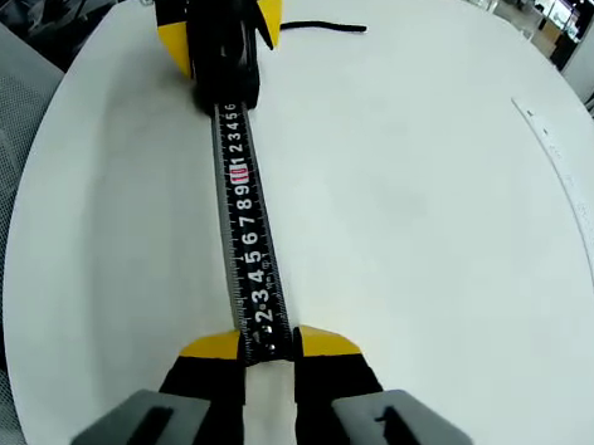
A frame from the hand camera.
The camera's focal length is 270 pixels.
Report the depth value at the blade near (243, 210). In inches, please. The depth is 5.6 inches.
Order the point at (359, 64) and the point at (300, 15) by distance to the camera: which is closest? The point at (359, 64) is closer.
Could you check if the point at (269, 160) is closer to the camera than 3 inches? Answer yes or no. No
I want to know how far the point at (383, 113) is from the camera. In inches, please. I'd estimate 7.6 inches.
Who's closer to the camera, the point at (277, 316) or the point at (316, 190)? Looks like the point at (277, 316).
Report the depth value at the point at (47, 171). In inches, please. I'd say 5.9 inches.
